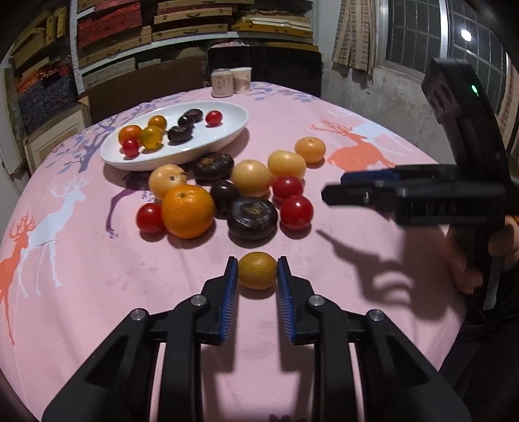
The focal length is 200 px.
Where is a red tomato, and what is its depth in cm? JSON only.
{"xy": [296, 213], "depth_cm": 16.1}
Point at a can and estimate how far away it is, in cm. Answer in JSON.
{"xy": [222, 85], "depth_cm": 49.8}
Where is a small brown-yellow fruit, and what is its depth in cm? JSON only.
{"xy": [256, 267], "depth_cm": 12.0}
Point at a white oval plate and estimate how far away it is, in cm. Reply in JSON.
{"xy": [157, 157], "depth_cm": 19.9}
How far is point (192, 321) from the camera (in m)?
0.064
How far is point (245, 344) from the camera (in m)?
0.108
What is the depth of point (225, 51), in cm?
100.3
